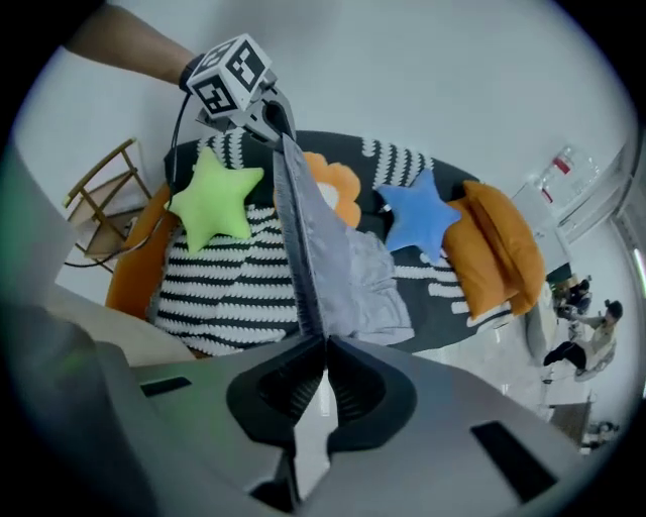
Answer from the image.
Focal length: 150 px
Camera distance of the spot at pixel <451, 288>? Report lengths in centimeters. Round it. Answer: Roughly 51 cm.
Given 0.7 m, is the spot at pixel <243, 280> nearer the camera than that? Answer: Yes.
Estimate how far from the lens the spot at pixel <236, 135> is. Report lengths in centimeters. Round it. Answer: It's roughly 40 cm from the lens.
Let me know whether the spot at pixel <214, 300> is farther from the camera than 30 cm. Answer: Yes.
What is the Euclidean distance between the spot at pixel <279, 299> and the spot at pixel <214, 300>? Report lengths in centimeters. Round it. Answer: Around 21 cm.
